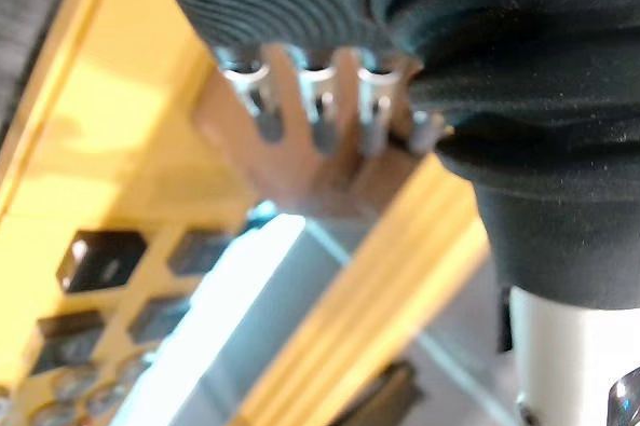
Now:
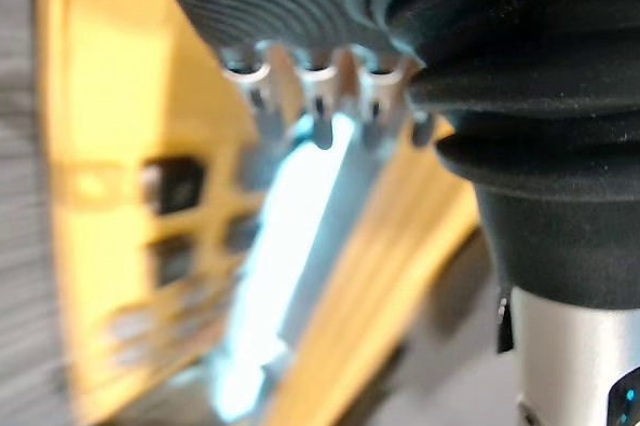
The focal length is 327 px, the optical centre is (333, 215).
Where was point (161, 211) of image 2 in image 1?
[73, 288]
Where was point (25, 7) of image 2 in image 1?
[9, 74]
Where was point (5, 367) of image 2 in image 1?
out of view
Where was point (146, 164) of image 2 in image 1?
[80, 235]
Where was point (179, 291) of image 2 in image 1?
[63, 378]
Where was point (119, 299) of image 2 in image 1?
out of view
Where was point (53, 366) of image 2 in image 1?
out of view
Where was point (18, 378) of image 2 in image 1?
out of view
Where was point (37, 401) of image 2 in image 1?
out of view
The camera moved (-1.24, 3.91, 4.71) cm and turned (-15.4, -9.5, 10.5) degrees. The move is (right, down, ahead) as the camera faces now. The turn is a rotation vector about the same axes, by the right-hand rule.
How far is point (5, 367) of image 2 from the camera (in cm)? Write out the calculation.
In image 1: out of view, so can't triangulate
Estimated depth ≈ 90.1 cm
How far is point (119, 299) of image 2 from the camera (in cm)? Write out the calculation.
In image 1: out of view, so can't triangulate
Estimated depth ≈ 75.3 cm
